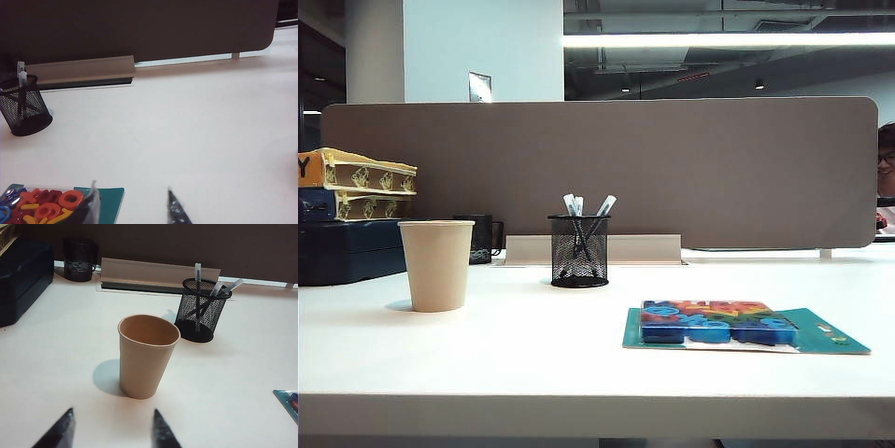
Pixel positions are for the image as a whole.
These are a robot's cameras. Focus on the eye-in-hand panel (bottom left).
Query: How long does the beige paper cup @ x=147, y=354 measure from end to end?
Result: 0.110 m
Query: To pick up the beige paper cup @ x=147, y=354, how wide is it across?
Result: 0.061 m
Query: Please estimate how far the pen container @ x=202, y=310 lies from the beige paper cup @ x=147, y=354.
Result: 0.200 m
